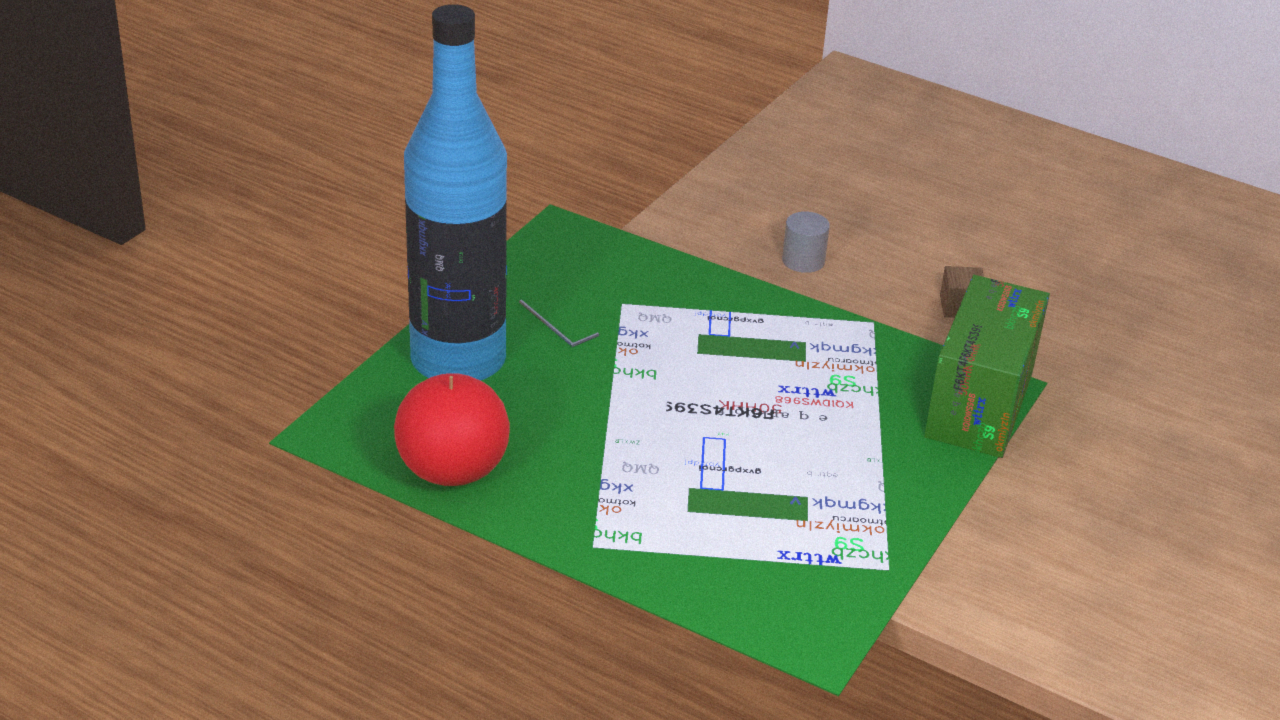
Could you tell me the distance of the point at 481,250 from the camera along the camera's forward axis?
1409 millimetres

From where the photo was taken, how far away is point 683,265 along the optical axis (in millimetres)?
1623

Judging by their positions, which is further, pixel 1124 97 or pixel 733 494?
pixel 1124 97

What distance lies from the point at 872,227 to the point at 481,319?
0.417m

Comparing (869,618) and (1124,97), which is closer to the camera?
(869,618)

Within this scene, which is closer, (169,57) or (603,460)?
(603,460)

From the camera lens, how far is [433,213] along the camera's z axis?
54.52 inches

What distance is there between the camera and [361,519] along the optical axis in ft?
7.572

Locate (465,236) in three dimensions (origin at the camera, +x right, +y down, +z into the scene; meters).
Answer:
(-0.129, -0.091, 1.396)

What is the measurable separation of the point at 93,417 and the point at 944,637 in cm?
147.4

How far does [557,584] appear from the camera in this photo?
2.234 metres

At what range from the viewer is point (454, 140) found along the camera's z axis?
1358mm

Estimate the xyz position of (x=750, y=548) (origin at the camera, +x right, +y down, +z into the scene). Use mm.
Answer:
(79, 134, 1345)

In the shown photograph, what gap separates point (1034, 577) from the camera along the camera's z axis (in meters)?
1.337

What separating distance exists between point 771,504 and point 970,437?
0.171m

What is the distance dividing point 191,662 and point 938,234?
3.236 ft

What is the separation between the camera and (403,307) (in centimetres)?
266.0
